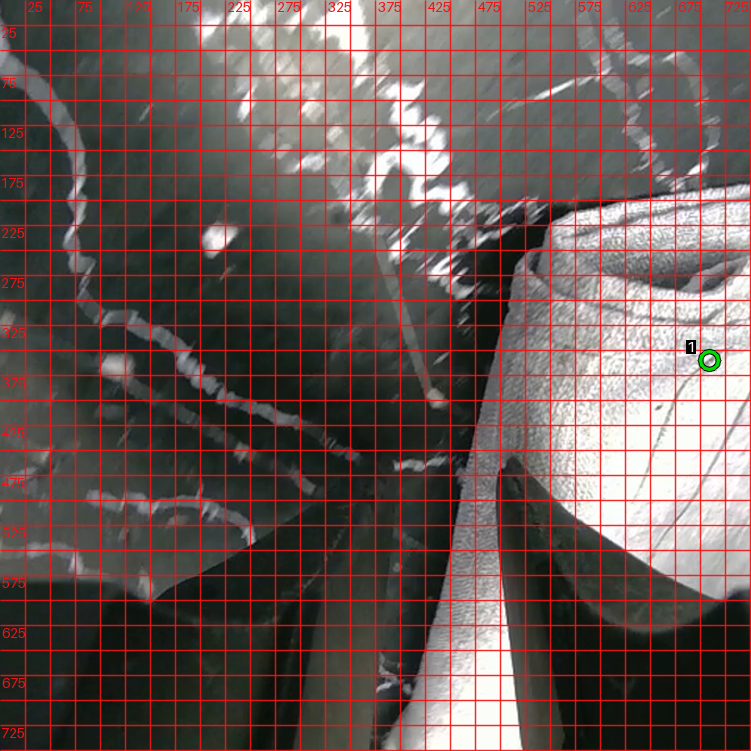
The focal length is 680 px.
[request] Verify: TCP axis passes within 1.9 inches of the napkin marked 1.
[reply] nope
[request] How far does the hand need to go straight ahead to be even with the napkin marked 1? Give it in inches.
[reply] roughly 1.0 inches
